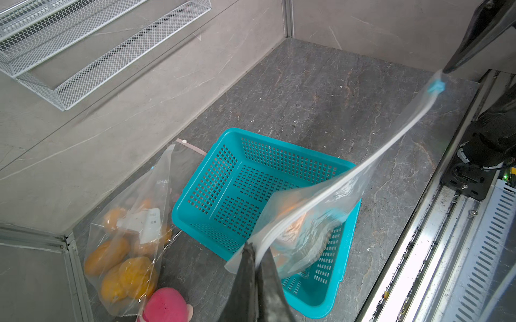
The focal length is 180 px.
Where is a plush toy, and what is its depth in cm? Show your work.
Position in the image: (164, 306)
Edges: (146, 304), (187, 304)
Apparent span = 187 − 146 = 41 px
Physical span ≈ 7.9 cm
Depth = focal length × physical span ÷ apparent span = 180 × 7.9 ÷ 41 = 34.7 cm
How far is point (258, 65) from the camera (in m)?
0.802
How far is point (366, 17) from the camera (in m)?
0.657
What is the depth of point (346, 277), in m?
0.361
